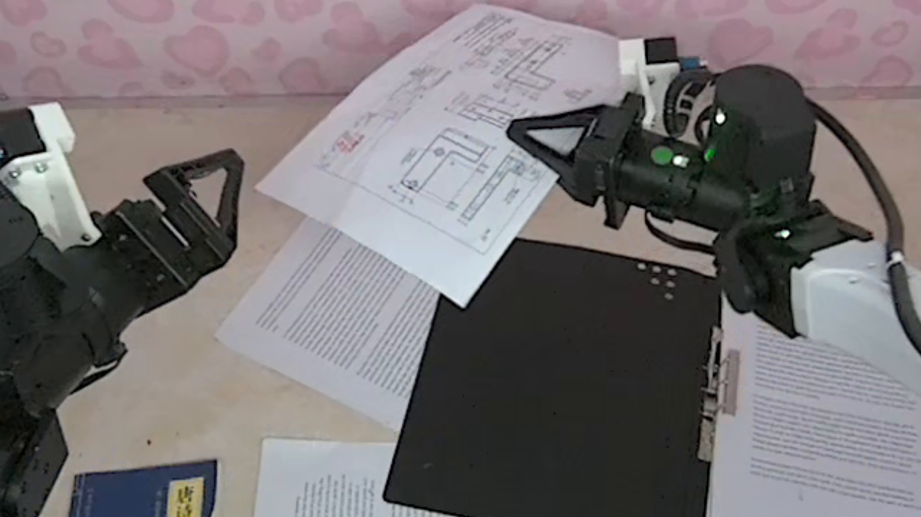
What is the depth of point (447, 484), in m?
0.937
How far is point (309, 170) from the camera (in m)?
0.876
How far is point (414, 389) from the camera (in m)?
0.997
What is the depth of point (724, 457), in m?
0.945
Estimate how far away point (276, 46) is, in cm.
120.9
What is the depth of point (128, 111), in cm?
123.9
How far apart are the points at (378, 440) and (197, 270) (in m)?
0.390
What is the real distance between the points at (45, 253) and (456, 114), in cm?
41.0
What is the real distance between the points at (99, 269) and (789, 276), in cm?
42.2
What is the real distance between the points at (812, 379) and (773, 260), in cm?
36.1
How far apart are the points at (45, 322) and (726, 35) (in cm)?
88.8
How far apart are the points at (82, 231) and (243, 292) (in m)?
0.447
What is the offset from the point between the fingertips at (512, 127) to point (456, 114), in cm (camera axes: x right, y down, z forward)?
-4.3, -1.2, 2.8
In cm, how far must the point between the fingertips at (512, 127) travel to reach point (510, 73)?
7.6
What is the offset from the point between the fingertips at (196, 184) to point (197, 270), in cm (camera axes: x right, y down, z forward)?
1.8, 5.2, -8.2
